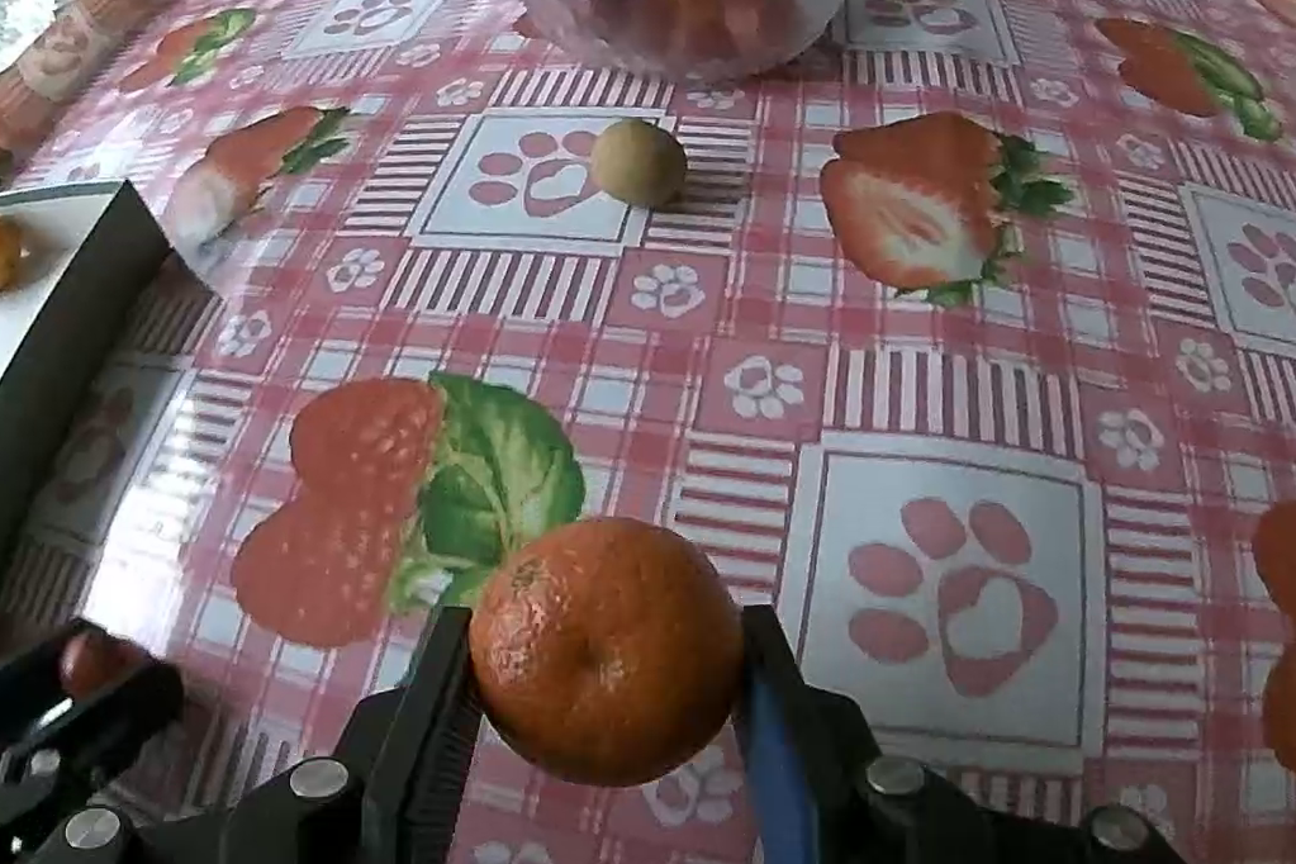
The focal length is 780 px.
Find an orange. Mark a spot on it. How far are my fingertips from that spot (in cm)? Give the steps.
Where the fingertips would meet: pixel (608, 650), depth ~ 12.9 cm
Orange: pixel (604, 641), depth ~ 9.6 cm
Ahead = object depth - fingertip depth = 9.6 - 12.9 = -3.3 cm
Right of the fingertips ~ -0.1 cm
Down from the fingertips ~ -1.1 cm
Straight-line distance = sqrt(ahead**2 + right**2 + down**2) = sqrt((-3.3)**2 + (-0.1)**2 + (-1.1)**2) = 3.5 cm
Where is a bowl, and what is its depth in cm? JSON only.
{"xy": [731, 29], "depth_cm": 22.6}
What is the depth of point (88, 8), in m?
0.378
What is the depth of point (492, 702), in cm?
10.0
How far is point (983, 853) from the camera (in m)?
0.061
